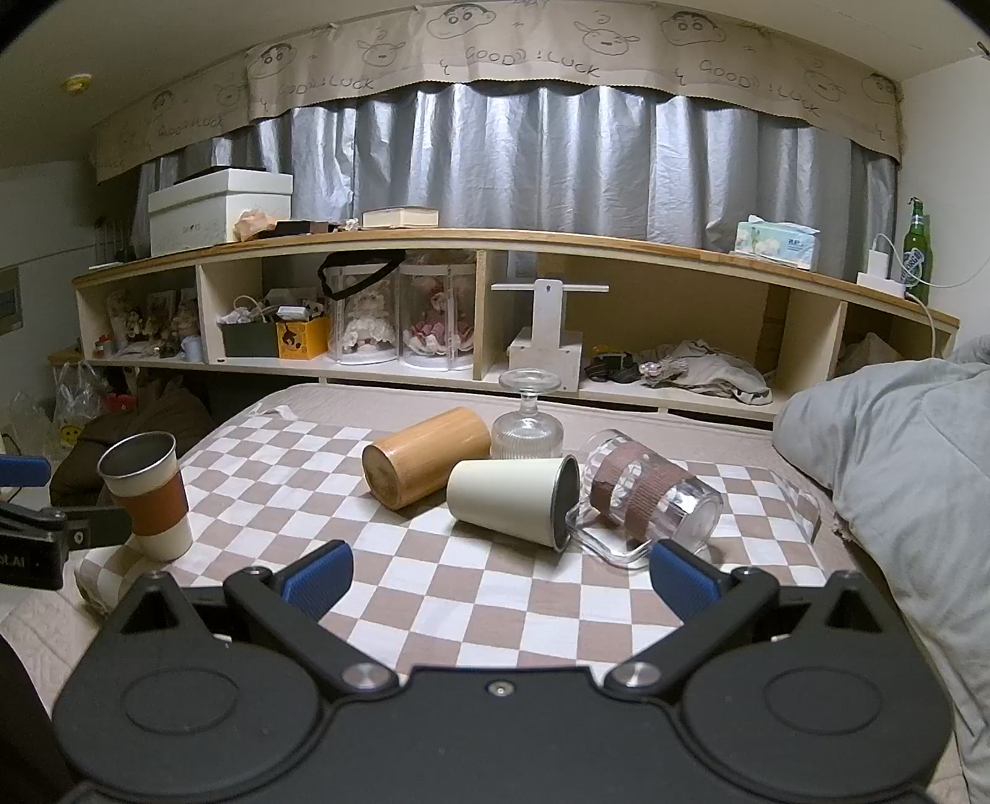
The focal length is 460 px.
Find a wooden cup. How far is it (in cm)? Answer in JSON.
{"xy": [410, 464], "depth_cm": 42.3}
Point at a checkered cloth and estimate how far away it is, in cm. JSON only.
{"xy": [441, 590], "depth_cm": 35.2}
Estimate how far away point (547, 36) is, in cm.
80.3
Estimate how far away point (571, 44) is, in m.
0.806
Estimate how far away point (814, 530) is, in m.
0.526
